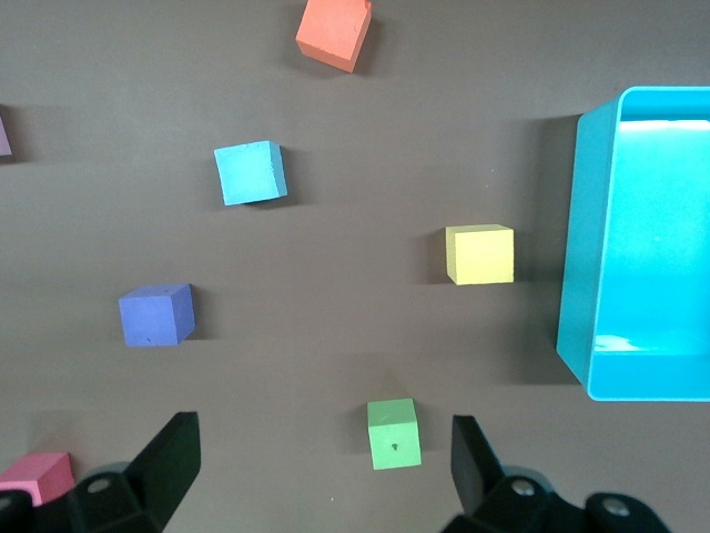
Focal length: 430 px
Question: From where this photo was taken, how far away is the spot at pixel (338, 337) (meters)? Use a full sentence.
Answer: The spot at pixel (338, 337) lies at roughly 0.559m from the camera.

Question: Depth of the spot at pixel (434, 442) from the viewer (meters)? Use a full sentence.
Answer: The range from the camera to the spot at pixel (434, 442) is 0.588m.

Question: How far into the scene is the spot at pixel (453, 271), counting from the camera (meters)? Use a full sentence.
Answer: As far as I can tell, the spot at pixel (453, 271) is 0.496m from the camera.

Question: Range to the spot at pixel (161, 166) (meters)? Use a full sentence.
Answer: From the viewpoint of this photo, the spot at pixel (161, 166) is 0.519m away.

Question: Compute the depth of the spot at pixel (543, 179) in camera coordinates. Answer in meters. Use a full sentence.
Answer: From the lens, the spot at pixel (543, 179) is about 0.514m away.

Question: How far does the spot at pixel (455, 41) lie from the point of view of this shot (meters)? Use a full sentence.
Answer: The distance between the camera and the spot at pixel (455, 41) comes out to 0.484m.

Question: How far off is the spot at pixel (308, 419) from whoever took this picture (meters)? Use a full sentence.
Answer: The camera sees the spot at pixel (308, 419) at a depth of 0.585m.

